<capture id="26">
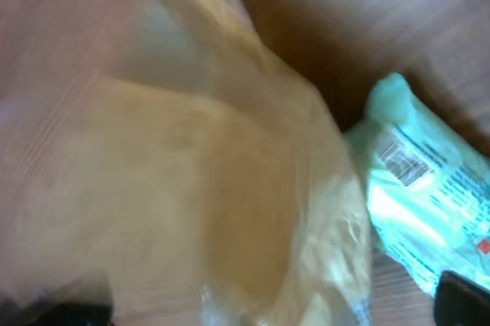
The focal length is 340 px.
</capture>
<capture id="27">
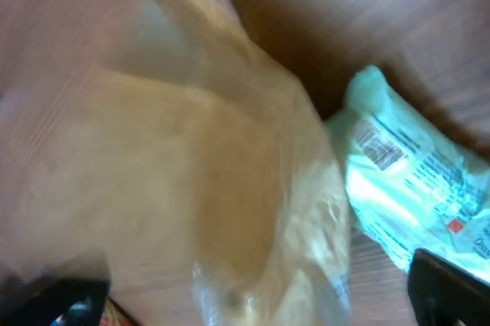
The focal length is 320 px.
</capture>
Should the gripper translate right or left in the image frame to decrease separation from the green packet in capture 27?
Right

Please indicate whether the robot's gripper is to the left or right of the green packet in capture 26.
Left

